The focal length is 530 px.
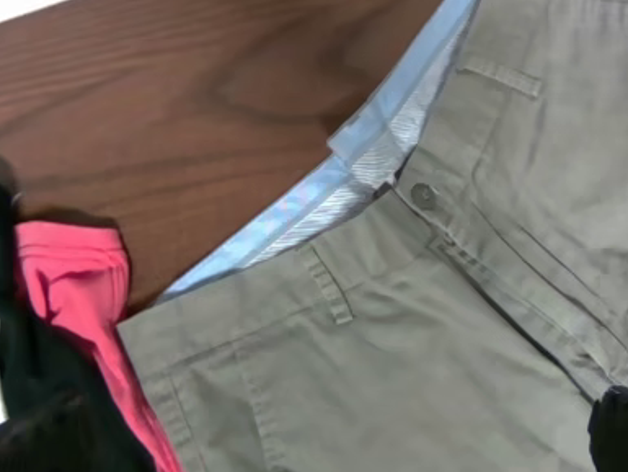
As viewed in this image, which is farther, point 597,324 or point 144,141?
point 144,141

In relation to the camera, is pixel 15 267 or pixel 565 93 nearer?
pixel 565 93

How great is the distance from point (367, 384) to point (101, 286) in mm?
173

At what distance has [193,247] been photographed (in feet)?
1.121

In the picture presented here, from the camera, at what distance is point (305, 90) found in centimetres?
33.7

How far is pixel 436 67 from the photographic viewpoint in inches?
12.71

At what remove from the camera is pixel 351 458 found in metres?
0.311

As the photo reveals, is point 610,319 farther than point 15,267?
No

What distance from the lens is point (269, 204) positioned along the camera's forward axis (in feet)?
1.098

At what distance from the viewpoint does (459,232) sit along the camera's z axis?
311 millimetres

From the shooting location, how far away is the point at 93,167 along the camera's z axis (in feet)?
1.181

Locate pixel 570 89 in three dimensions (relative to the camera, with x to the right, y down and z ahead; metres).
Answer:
(0.153, -0.088, 0.307)

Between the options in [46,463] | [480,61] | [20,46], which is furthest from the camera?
[20,46]

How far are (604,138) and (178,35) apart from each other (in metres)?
0.278

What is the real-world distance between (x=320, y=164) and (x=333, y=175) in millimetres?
11

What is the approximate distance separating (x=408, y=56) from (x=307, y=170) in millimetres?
95

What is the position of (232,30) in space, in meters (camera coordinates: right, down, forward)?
(-0.053, -0.135, 0.351)

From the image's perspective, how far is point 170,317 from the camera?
33.2 centimetres

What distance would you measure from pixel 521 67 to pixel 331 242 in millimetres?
157

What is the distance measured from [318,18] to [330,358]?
21.4 centimetres

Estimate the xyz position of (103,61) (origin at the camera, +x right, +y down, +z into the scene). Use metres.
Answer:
(-0.143, -0.119, 0.366)

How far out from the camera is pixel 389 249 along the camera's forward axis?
12.52 inches

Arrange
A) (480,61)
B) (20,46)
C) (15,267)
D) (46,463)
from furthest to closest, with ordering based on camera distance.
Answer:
(20,46) > (15,267) > (480,61) > (46,463)
